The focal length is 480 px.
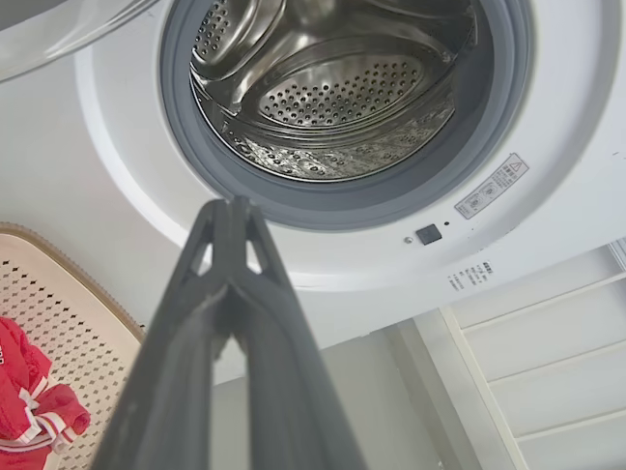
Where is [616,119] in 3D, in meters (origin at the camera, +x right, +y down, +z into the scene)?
(0.276, -0.107, 0.465)

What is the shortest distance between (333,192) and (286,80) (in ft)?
1.13

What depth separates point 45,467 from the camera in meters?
0.53

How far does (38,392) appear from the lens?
0.53 m

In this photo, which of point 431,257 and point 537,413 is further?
point 537,413

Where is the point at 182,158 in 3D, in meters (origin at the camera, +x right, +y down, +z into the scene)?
(-0.143, -0.084, 0.498)

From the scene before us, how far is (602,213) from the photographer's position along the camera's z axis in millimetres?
530

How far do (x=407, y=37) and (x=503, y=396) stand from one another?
51.31 inches

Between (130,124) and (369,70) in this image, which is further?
(369,70)

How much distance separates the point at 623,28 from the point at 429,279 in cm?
31.0

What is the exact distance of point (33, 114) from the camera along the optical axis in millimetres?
439

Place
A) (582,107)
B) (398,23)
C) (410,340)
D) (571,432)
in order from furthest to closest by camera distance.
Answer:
(410,340) → (571,432) → (398,23) → (582,107)

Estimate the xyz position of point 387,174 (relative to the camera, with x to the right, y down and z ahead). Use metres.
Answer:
(0.082, -0.070, 0.552)

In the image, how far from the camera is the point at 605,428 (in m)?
1.47

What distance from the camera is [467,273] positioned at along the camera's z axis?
58.2 centimetres

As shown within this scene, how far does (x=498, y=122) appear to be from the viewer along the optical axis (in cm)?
48.3

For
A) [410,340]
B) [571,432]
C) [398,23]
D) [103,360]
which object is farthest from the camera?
[410,340]

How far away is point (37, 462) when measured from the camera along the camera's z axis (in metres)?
0.47

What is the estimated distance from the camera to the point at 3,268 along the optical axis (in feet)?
1.59

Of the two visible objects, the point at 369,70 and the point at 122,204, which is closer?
the point at 122,204

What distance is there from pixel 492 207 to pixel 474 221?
0.080 ft

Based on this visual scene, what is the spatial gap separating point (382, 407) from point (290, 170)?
1.15 m

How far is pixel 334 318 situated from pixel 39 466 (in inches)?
14.60
